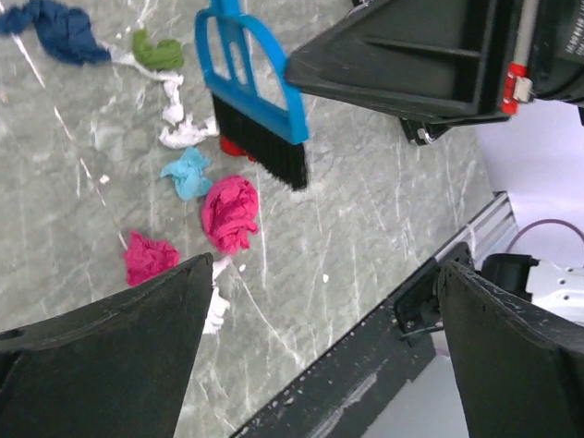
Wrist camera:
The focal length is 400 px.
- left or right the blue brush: left
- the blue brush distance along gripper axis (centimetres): 7.9
